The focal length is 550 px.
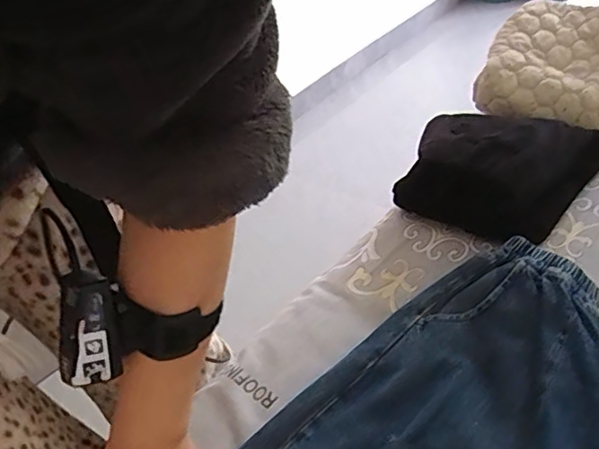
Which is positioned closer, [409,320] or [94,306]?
[94,306]

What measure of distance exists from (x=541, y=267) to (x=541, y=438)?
18.7 cm

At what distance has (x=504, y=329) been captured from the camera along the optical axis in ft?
1.737

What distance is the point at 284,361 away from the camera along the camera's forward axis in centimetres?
59.4

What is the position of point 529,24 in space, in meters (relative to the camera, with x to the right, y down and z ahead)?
(0.385, -0.335, 0.884)

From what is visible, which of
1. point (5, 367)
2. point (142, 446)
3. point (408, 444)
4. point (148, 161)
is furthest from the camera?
point (5, 367)

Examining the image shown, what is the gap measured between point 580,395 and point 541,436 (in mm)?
54

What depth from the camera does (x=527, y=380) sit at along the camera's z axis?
48.1cm

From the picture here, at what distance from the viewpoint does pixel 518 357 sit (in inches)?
19.78

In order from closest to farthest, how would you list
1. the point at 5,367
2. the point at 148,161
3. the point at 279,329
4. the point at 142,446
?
the point at 148,161
the point at 142,446
the point at 5,367
the point at 279,329

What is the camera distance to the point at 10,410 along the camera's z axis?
0.566m

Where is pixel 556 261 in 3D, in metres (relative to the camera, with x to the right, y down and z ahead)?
(0.280, 0.040, 0.561)

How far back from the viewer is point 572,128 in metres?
0.717

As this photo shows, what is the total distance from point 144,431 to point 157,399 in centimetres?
3.3

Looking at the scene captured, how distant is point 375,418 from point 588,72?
0.627 metres

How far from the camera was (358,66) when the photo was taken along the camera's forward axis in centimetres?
248.6

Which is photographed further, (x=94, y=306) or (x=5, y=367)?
(x=5, y=367)

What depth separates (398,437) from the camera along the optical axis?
489mm

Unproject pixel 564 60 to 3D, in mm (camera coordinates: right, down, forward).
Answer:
(418, -260, 823)

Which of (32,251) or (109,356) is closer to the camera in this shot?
(109,356)

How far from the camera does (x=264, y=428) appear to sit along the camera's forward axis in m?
0.521

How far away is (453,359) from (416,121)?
1822 millimetres

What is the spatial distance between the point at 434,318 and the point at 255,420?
0.206 metres
